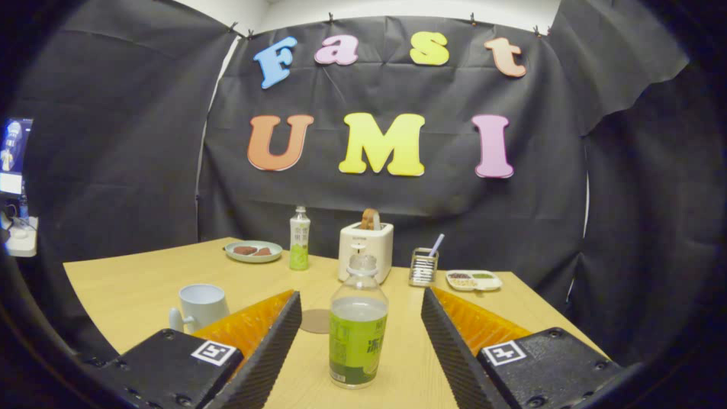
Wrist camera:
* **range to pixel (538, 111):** 29.1 inches
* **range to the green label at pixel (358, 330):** 8.2 inches
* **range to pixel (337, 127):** 38.4 inches
